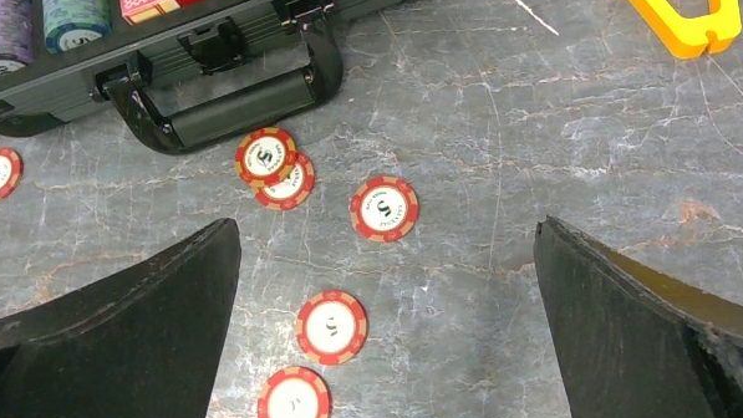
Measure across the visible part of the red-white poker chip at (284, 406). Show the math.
True size ≈ 3.9 cm
Edges: (258, 406), (330, 406)
Apparent size = 330 - 258 = 72 px
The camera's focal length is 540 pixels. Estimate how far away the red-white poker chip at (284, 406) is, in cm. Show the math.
Depth = focal length · true size / apparent size = 540 · 3.9 / 72 = 29.2 cm
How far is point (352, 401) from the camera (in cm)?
28.3
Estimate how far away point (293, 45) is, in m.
0.369
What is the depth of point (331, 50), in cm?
32.6
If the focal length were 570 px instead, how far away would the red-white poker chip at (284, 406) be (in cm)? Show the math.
Depth = focal length · true size / apparent size = 570 · 3.9 / 72 = 30.9 cm
